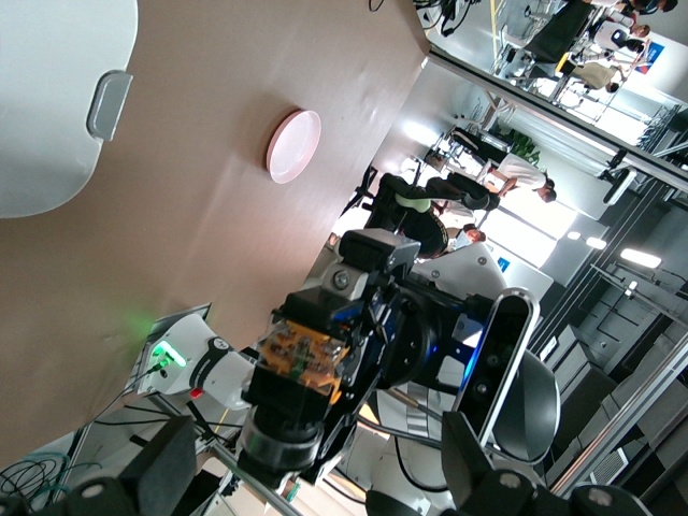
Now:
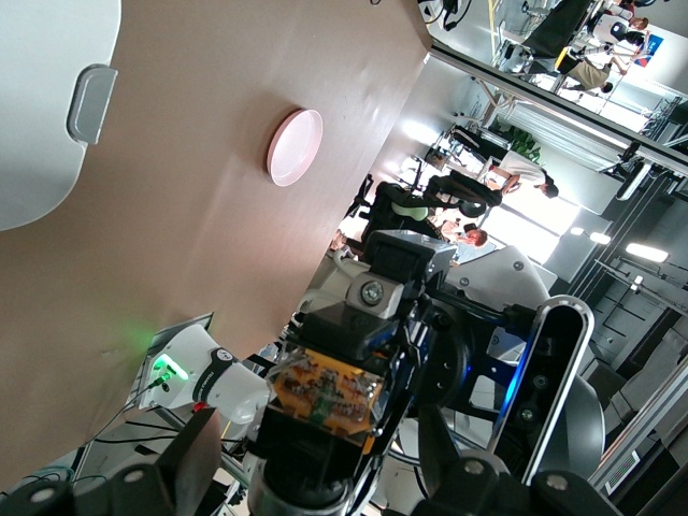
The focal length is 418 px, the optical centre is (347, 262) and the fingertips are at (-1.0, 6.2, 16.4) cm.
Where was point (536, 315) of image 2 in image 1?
[493, 304]
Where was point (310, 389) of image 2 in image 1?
[289, 351]
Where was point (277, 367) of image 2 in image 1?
[265, 335]
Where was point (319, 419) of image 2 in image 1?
[296, 375]
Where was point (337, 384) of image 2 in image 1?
[310, 347]
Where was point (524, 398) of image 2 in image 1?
[479, 374]
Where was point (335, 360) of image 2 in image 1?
[309, 329]
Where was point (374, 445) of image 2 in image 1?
[341, 399]
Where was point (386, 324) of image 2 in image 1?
[352, 304]
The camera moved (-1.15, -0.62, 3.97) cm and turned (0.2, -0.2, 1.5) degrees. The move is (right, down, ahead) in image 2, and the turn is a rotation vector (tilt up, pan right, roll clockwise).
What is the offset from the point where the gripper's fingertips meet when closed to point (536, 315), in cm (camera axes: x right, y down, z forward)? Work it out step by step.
Match in image 1: (493, 304)
Lens distortion: small
With the camera's turn undone = (493, 304) rotated by (-0.2, 0.2, -1.5) degrees = (496, 302)
Parallax in x = 496 − 536 = -40 px
Pixels from centre = 496 − 347 = 149 px
Depth = (focal length × move right − pixels from centre × move ahead) ÷ parallax = (418 × (-1.15) − 149 × 3.97) ÷ (-40) = (-480.7 − 591.53) ÷ (-40) = -1072.23 ÷ (-40) = 26.8 cm
Right of the camera = (x − centre x) × depth ÷ focal length = (536 − 347) × 26.8 ÷ 418 = 12.1 cm
Down from the camera = (y − centre y) × depth ÷ focal length = (315 − 262) × 26.8 ÷ 418 = 3.4 cm
Offset = (right, down, depth) − fingertips = (12.1, 3.4, 26.8) − (-1.0, 6.2, 16.4) = (13.1, -2.8, 10.4) cm
If I closed now, would that point be between the fingertips? no
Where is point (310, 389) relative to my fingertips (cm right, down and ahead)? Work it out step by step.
Match in image 1: (289, 351)
Lens distortion: small
With the camera's turn undone = (289, 351) rotated by (-0.2, 0.2, -1.5) degrees = (293, 354)
Parallax in y = 354 − 389 = -35 px
Pixels from centre = 354 − 262 = 92 px
Depth = (focal length × move down − pixels from centre × move ahead) ÷ parallax = (418 × (-0.62) − 92 × 3.97) ÷ (-35) = (-259.16 − 365.24) ÷ (-35) = -624.4 ÷ (-35) = 17.8 cm
Right of the camera = (x − centre x) × depth ÷ focal length = (310 − 347) × 17.8 ÷ 418 = -1.6 cm
Down from the camera = (y − centre y) × depth ÷ focal length = (389 − 262) × 17.8 ÷ 418 = 5.4 cm
Offset = (right, down, depth) − fingertips = (-1.6, 5.4, 17.8) − (-1.0, 6.2, 16.4) = (-0.6, -0.8, 1.4) cm
If I closed now, would that point be between the fingertips? maybe
